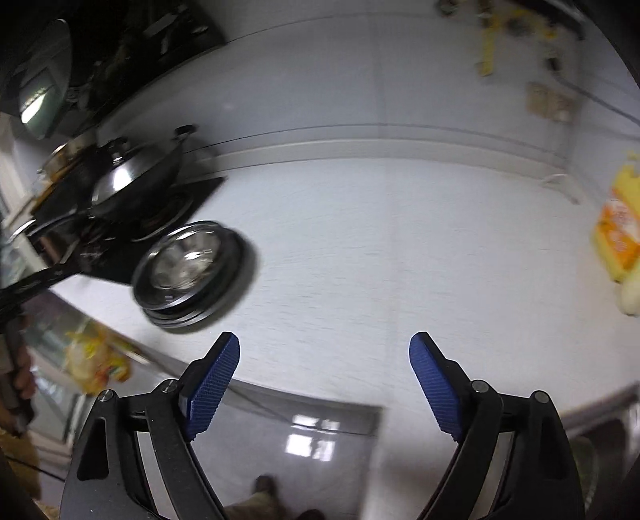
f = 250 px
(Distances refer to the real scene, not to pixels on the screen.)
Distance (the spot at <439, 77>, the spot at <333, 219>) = 42 centimetres
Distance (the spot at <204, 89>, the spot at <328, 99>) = 35 centimetres
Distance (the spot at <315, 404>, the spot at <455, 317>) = 20 centimetres
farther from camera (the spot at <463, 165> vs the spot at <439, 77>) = The spot at <463, 165>
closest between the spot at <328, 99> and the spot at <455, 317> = The spot at <455, 317>
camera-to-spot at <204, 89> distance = 49 centimetres
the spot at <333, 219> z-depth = 45 centimetres
